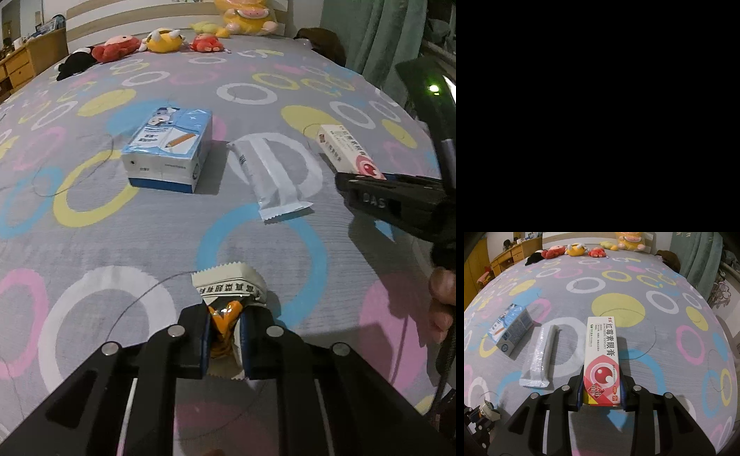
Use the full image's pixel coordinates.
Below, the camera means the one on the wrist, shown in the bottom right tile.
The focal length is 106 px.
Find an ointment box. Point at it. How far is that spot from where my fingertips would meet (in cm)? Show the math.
Where the fingertips would meet: pixel (602, 372), depth ≈ 12.9 cm
Ointment box: pixel (602, 356), depth ≈ 10.0 cm
Ahead = object depth - fingertip depth = 10.0 - 12.9 = -2.9 cm
Right of the fingertips ≈ -0.1 cm
Down from the fingertips ≈ -2.4 cm
Distance = √(ahead² + right² + down²) = √((-2.9)² + (-0.1)² + (-2.4)²) = 3.8 cm
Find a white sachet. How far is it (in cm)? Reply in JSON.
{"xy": [539, 359], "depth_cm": 12.2}
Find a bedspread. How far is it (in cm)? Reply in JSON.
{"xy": [653, 339], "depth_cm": 16.7}
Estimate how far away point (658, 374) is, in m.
0.13
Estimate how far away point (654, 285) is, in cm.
30.0
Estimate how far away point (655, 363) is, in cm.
14.2
